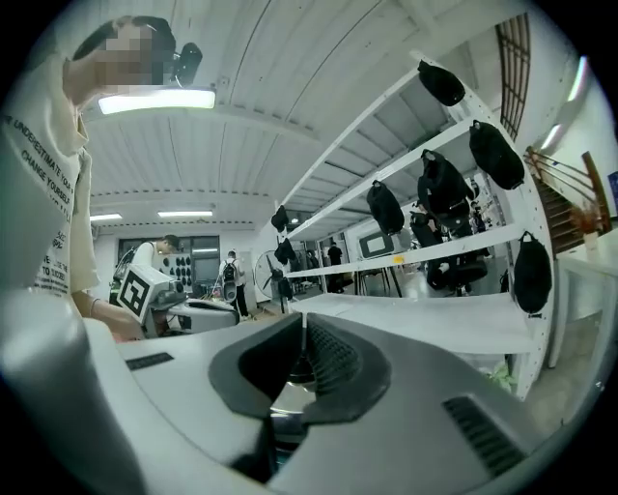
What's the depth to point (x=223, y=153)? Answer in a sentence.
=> The distance between the lens and point (x=223, y=153) is 1.83 m.
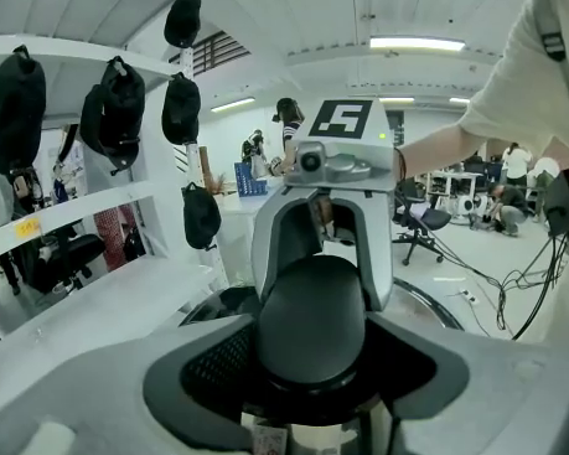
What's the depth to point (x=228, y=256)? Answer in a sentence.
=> The distance between the lens and point (x=228, y=256) is 1.87 m.
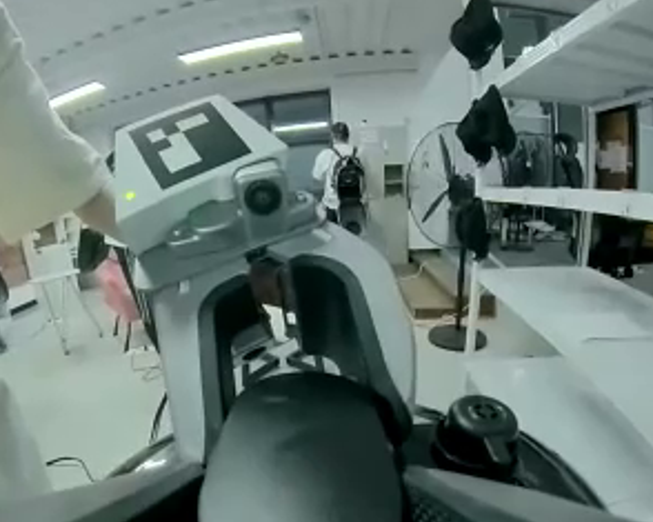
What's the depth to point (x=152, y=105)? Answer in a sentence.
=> The distance between the lens and point (x=152, y=105) is 4.47 m.
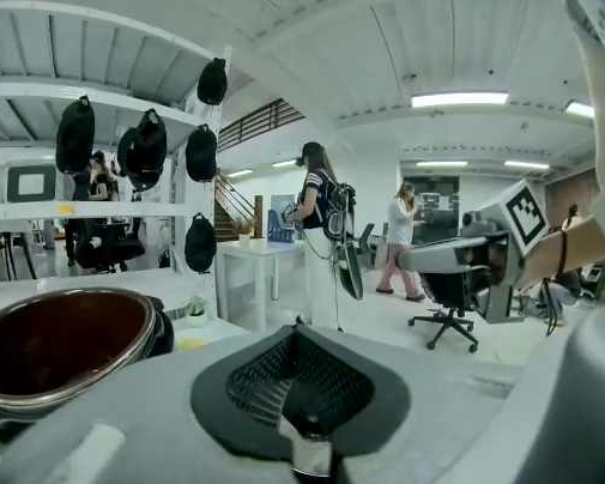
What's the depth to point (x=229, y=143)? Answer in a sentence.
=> The distance between the lens and point (x=229, y=143) is 4.63 m.
